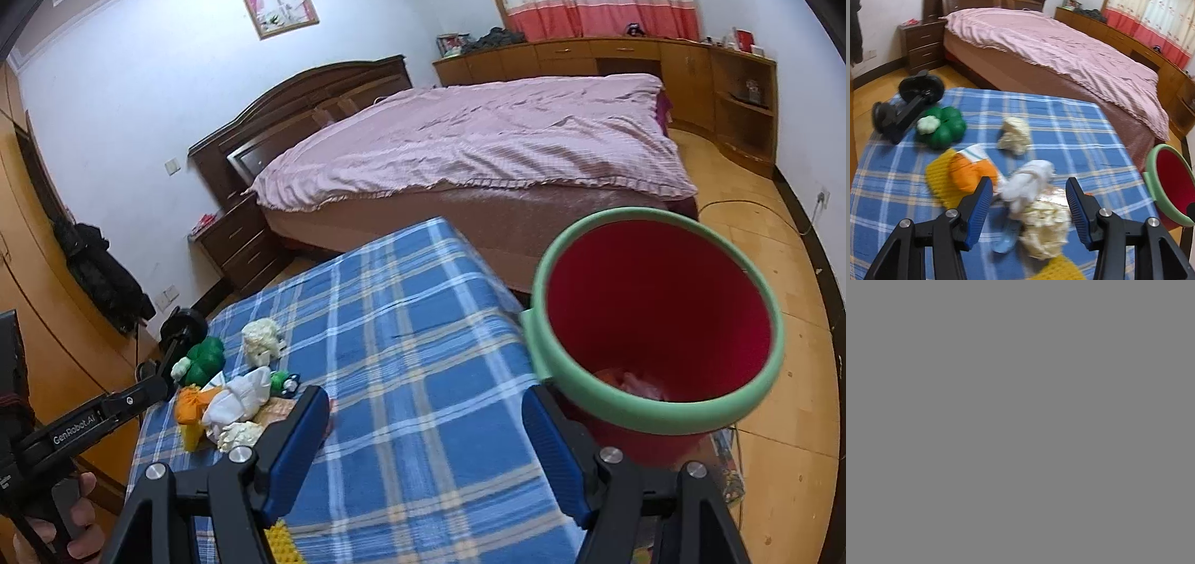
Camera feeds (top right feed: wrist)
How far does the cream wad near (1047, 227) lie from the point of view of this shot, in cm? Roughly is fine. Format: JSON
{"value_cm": 17}
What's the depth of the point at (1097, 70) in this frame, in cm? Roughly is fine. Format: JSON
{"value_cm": 84}
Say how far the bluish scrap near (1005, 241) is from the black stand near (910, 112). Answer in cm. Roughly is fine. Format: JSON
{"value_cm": 26}
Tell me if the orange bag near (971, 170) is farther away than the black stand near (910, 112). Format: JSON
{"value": false}
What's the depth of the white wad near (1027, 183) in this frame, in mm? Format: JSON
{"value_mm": 197}
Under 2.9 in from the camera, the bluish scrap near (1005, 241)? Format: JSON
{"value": false}
